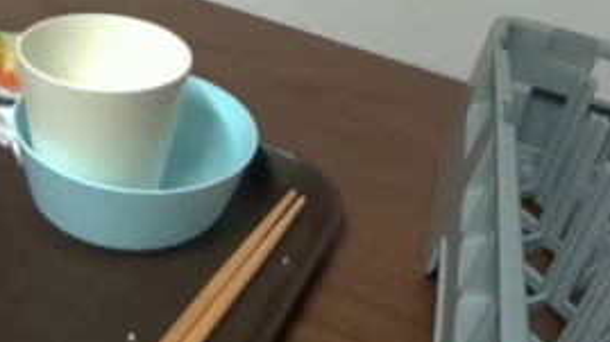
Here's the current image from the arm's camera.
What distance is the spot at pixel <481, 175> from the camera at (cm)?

32.6 centimetres

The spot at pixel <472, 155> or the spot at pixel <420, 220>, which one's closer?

the spot at pixel <472, 155>

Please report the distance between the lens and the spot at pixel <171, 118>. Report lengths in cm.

33.1 centimetres

